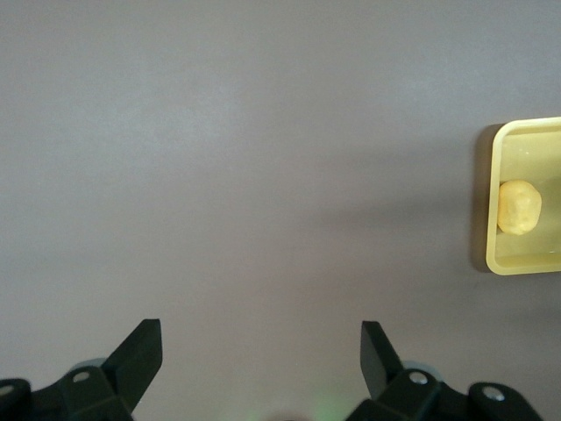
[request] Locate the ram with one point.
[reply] not found
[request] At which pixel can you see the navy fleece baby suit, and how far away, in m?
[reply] not visible
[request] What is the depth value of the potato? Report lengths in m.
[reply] roughly 0.544 m
